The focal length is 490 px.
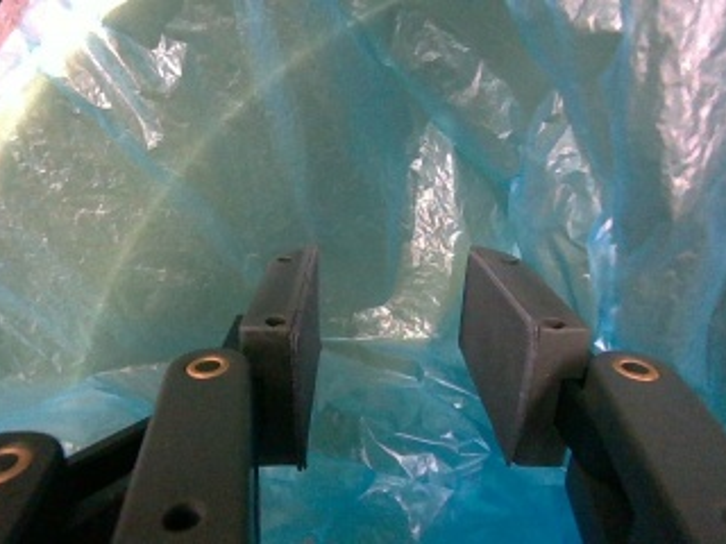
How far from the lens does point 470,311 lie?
0.350 feet

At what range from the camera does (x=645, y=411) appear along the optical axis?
63mm

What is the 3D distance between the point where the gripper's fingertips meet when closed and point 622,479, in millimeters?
63

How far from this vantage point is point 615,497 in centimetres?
6.3

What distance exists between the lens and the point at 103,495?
60 millimetres

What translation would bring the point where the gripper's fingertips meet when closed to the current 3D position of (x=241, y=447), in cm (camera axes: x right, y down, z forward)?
(-2.0, 1.3, -5.8)

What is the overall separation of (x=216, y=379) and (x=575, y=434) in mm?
52

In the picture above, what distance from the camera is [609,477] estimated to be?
0.06 metres

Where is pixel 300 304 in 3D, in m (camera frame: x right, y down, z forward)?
(-0.011, 0.006, 0.085)

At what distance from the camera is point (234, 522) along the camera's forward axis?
4.6 cm

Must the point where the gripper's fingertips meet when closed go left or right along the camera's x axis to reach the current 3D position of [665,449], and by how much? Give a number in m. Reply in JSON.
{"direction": "right", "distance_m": 0.029}

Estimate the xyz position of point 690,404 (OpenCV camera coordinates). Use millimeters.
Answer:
(43, 17, 65)

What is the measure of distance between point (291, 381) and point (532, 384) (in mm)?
38

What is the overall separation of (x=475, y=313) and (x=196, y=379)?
57mm

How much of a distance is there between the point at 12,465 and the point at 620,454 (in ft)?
0.23

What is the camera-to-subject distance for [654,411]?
0.06 meters

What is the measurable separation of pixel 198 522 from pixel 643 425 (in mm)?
52

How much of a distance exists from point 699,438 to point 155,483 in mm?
62

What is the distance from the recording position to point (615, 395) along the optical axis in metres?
0.07

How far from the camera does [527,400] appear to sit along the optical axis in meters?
0.08

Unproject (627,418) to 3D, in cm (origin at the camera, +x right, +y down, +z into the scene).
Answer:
(3.3, 1.8, 6.2)
